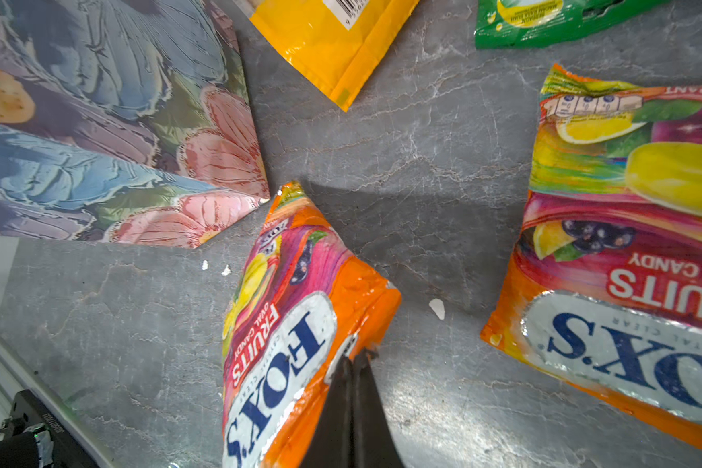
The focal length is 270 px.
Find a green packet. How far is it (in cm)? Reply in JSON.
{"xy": [528, 16], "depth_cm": 16.3}
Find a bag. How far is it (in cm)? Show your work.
Pixel: (611, 312)
Edge pixels: (604, 400), (638, 88)
Apparent size = sqrt((638 - 604)**2 + (400 - 88)**2) = 314 px
Real size ~ 13.8 cm
Depth = focal length * real size / apparent size = 270 * 13.8 / 314 = 11.9 cm
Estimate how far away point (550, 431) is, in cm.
14.4
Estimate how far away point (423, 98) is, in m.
0.201
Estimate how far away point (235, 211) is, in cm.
23.8
